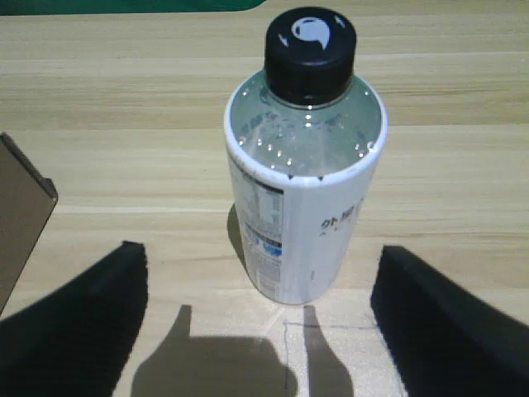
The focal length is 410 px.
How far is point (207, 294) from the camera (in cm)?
27.6
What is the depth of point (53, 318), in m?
0.08
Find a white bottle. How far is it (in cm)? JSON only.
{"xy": [304, 178], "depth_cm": 14.4}
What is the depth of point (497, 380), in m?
0.07
